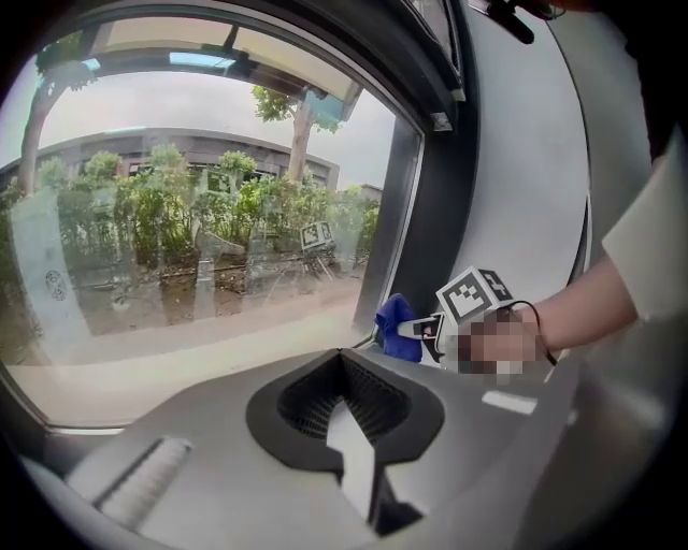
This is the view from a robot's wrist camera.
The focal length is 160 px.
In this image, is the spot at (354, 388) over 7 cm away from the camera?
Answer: Yes.
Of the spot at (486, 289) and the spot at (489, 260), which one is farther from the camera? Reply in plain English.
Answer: Between the spot at (486, 289) and the spot at (489, 260), the one that lies farther from the camera is the spot at (489, 260).
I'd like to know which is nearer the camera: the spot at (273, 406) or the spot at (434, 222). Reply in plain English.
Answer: Measured from the camera, the closer of the spot at (273, 406) and the spot at (434, 222) is the spot at (273, 406).
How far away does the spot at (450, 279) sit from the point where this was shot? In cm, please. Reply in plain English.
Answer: The distance from the camera to the spot at (450, 279) is 33.3 cm.
